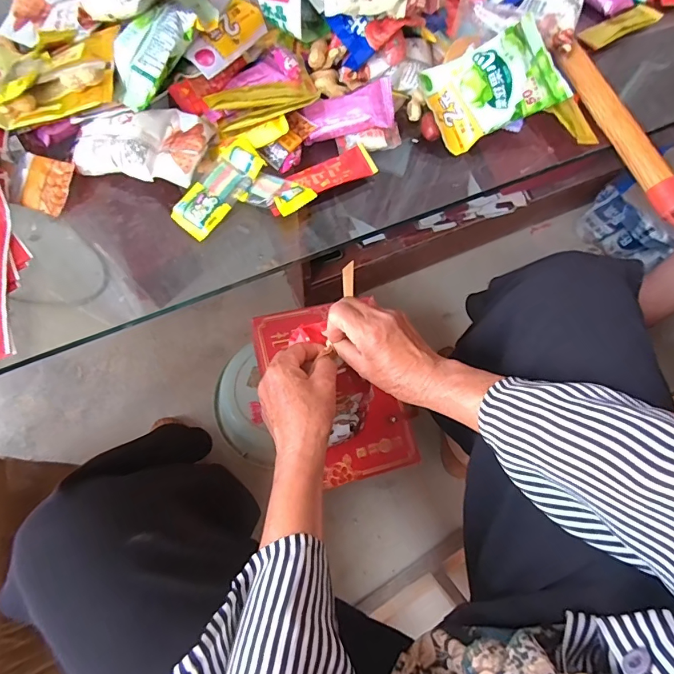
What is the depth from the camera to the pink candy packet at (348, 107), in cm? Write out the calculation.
Edges: (301, 114), (393, 96)
Physical size across the line of sight ≈ 8.8 cm
Size in pixels = √((393 - 301)² + (114 - 96)²) = 94 px
Focal length ≈ 420 px
Distance from the camera = focal length · physical size / size in pixels = 420 · 8.8 / 94 = 39.3 cm
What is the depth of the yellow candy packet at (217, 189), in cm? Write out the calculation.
Edges: (253, 146), (183, 230)
Physical size across the line of sight ≈ 9.8 cm
Size in pixels = √((253 - 183)² + (230 - 146)²) = 109 px
Distance from the camera = focal length · physical size / size in pixels = 420 · 9.8 / 109 = 37.8 cm
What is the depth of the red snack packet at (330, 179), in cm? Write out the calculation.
Edges: (271, 207), (372, 159)
Physical size across the line of sight ≈ 10.4 cm
Size in pixels = √((372 - 271)² + (207 - 159)²) = 112 px
Distance from the camera = focal length · physical size / size in pixels = 420 · 10.4 / 112 = 39.0 cm
